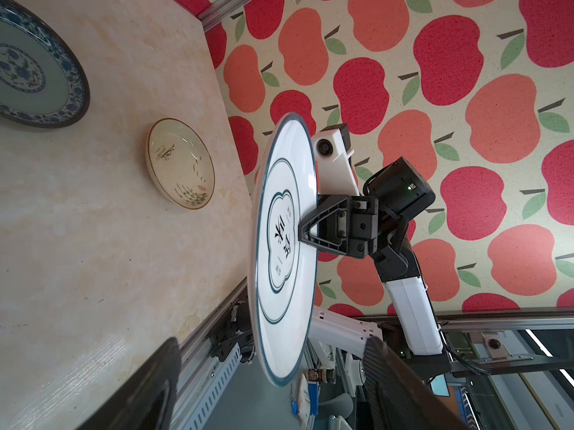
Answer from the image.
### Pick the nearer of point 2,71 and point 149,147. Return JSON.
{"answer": "point 2,71"}

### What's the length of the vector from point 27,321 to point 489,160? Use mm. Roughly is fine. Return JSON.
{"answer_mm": 900}

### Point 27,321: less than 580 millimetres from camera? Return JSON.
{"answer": true}

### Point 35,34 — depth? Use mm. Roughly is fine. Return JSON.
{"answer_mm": 298}

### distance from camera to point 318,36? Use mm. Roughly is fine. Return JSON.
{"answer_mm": 667}

